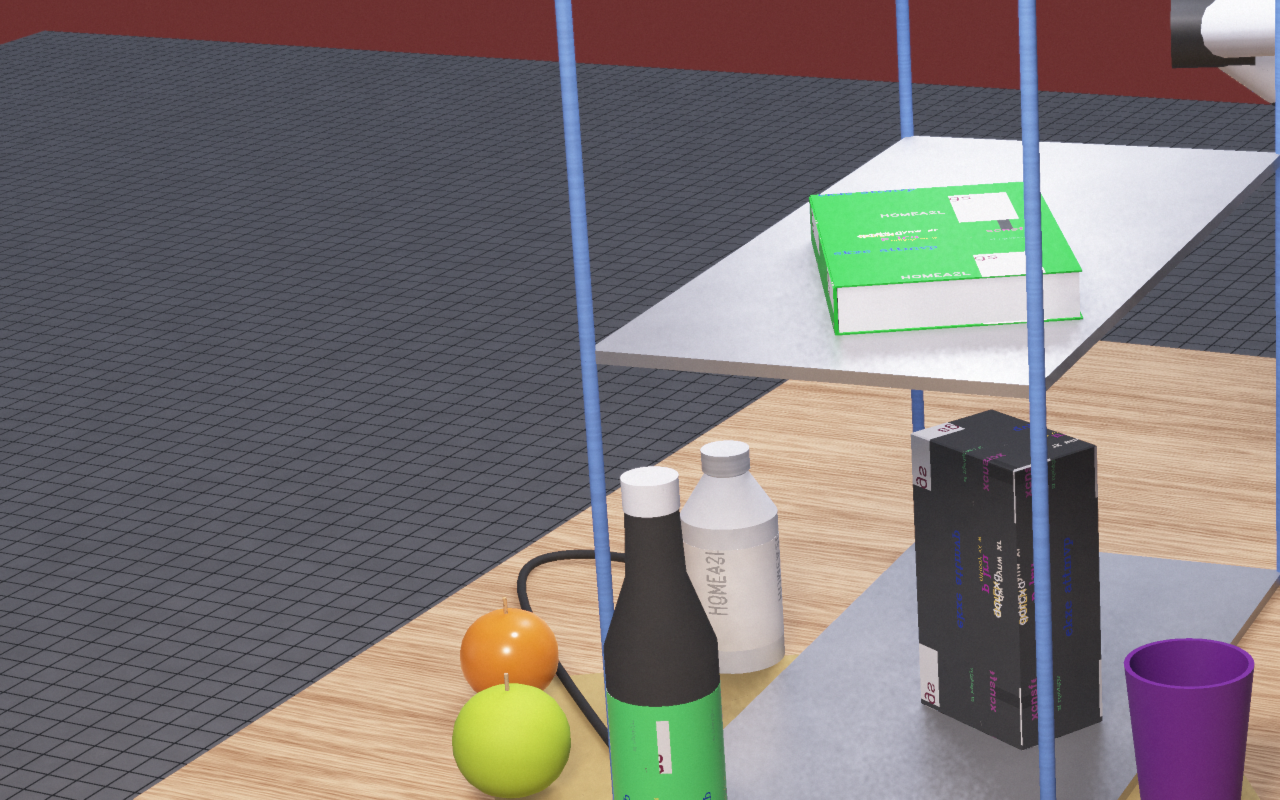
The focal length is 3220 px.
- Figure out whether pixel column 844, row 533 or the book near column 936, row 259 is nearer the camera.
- The book near column 936, row 259
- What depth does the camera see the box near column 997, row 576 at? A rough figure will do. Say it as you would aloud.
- Six feet
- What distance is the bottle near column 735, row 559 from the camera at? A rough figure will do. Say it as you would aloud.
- Six feet
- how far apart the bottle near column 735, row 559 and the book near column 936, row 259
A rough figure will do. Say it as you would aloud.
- One foot
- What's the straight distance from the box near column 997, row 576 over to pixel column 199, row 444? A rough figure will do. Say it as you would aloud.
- Ten feet
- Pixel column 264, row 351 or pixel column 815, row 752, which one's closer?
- Pixel column 815, row 752
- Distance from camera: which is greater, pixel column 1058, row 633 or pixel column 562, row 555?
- Pixel column 562, row 555
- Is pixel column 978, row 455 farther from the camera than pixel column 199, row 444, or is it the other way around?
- Pixel column 199, row 444
